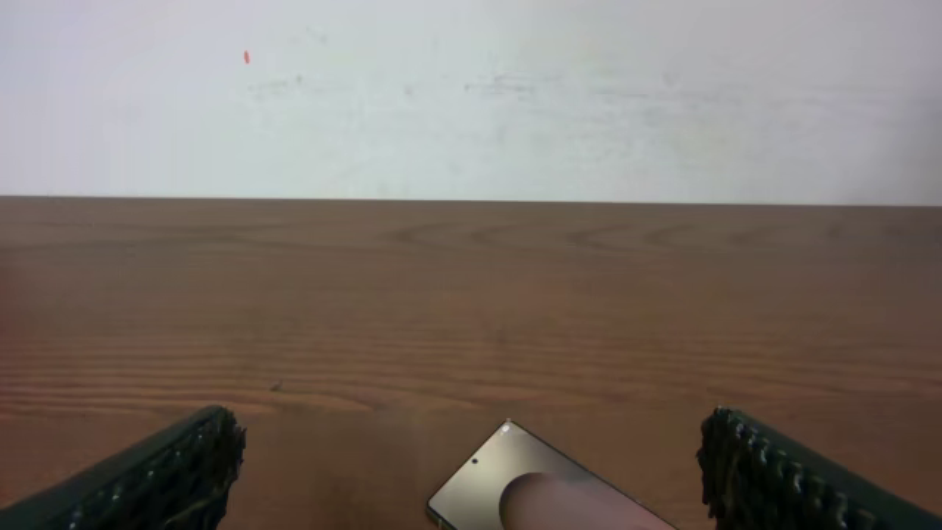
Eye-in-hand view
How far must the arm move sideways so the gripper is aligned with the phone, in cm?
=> right 2.7
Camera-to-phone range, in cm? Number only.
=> 26.3
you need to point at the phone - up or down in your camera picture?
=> down
